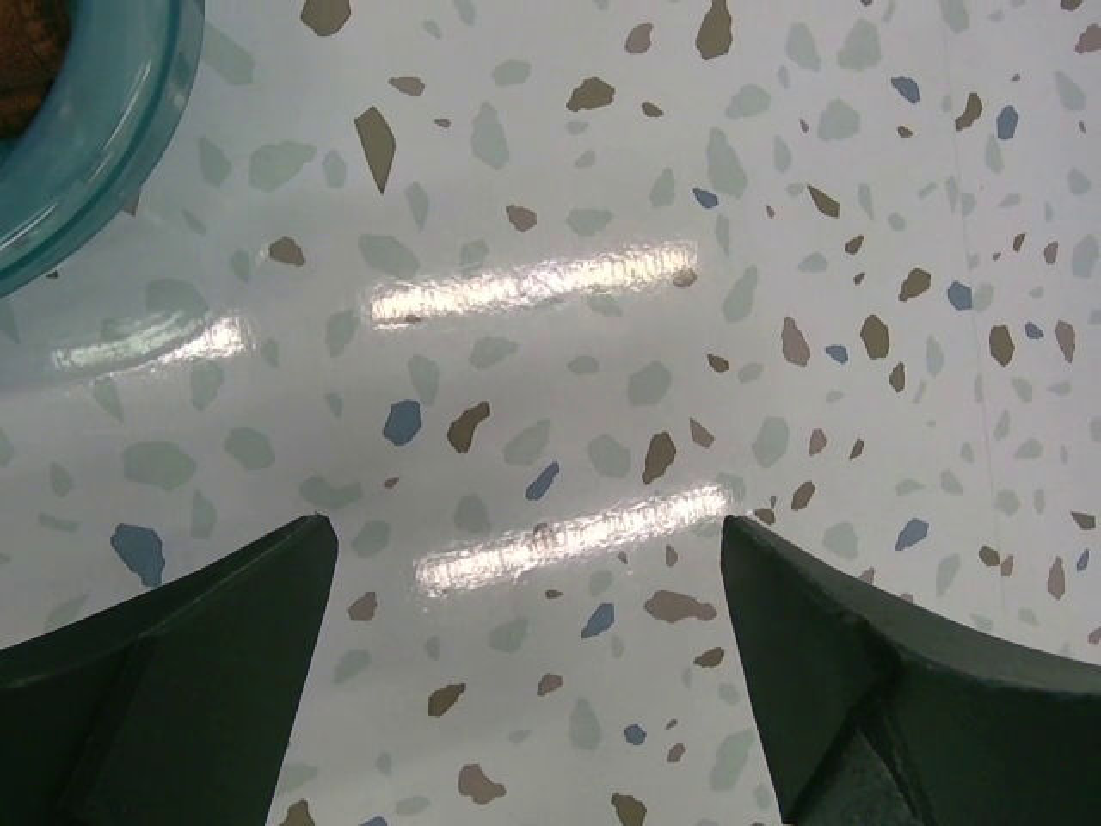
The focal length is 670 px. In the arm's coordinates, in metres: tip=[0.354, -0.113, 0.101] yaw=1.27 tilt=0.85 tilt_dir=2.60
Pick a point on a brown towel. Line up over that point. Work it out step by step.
Brown towel: pixel (36, 59)
Where the gripper would land: (466, 482)
Offset right in the picture ≈ -0.115 m
Offset up in the picture ≈ 0.114 m
Picture right, in the arm's axes = (cos(yaw), sin(yaw)) = (cos(1.27), sin(1.27)) = (0.296, 0.955)
Picture up, in the arm's axes = (-sin(yaw), cos(yaw)) = (-0.955, 0.296)
Move = offset right × picture right + offset up × picture up = -0.115 × (0.296, 0.955) + 0.114 × (-0.955, 0.296) = (-0.143, -0.076) m
Target = tip + move = (0.354, -0.113) + (-0.143, -0.076) = (0.211, -0.189) m
Length of the move = √((-0.143)² + (-0.076)²) = 0.162 m
Already lined up (within 0.02 m)? 0.162 ≥ 0.02, so no
